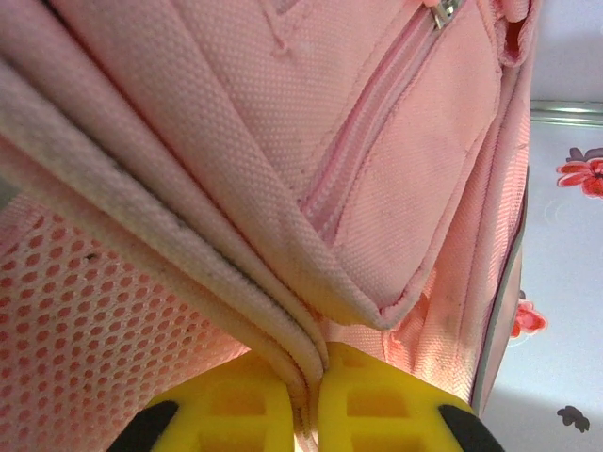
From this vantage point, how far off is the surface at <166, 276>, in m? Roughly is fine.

0.06

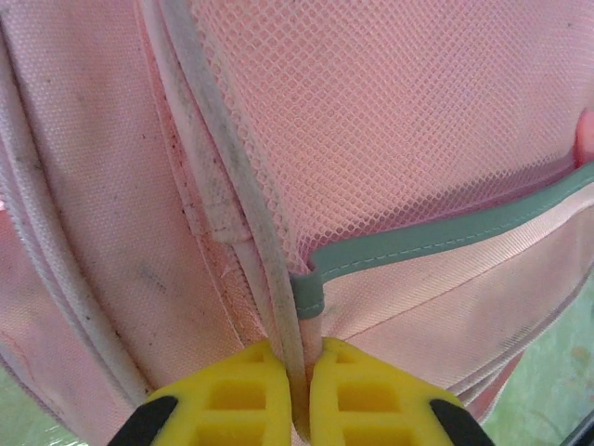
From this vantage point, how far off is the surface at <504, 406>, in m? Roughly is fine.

0.35

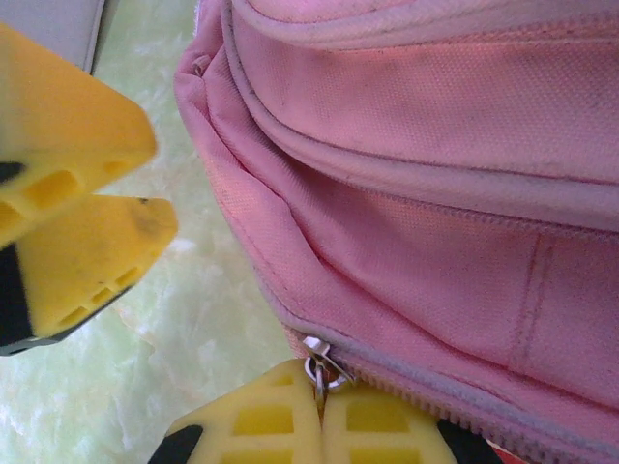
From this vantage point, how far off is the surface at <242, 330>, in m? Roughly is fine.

0.18

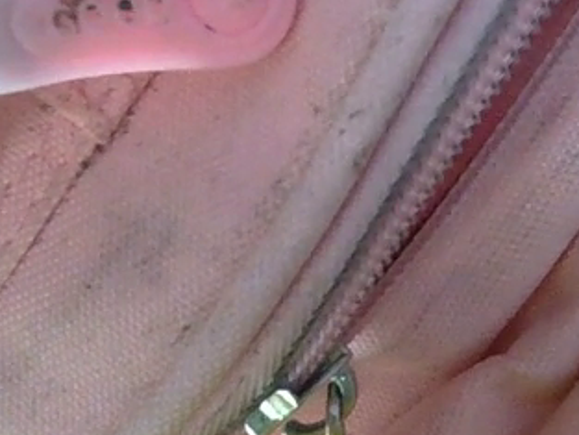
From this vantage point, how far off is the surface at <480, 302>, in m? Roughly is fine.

0.09

